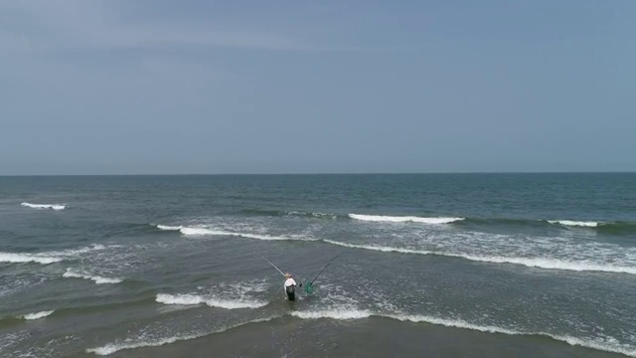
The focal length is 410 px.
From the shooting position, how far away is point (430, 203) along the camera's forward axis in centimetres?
4847

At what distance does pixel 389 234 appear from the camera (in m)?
27.3

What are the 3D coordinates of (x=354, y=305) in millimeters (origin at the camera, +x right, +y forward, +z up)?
(1251, 14195, -4369)

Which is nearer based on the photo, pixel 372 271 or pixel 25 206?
pixel 372 271

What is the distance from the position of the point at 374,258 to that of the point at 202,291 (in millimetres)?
8857

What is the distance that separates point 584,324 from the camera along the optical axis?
489 inches

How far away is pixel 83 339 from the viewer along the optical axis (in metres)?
11.6

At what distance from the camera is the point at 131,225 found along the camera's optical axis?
32.4 metres

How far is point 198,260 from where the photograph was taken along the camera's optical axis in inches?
811

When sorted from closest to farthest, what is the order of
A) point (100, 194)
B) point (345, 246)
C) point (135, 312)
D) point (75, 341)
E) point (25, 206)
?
point (75, 341) < point (135, 312) < point (345, 246) < point (25, 206) < point (100, 194)

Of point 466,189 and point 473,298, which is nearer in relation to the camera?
point 473,298

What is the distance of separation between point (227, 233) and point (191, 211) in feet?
50.6

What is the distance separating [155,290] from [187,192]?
197 feet

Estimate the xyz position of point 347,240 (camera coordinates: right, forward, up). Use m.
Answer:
(1.82, 25.55, -3.79)

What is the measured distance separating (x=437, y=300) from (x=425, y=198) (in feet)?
138

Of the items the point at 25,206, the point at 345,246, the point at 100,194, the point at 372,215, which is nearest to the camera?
the point at 345,246

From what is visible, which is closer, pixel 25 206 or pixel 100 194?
pixel 25 206

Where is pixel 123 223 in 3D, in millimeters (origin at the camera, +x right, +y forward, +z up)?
(-15809, 33500, -3599)

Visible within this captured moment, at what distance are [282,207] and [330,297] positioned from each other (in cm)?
3024

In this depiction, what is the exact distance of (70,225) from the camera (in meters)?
32.2

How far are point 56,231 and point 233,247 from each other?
1499cm

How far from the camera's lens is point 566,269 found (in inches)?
712

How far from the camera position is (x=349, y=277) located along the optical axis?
17453mm
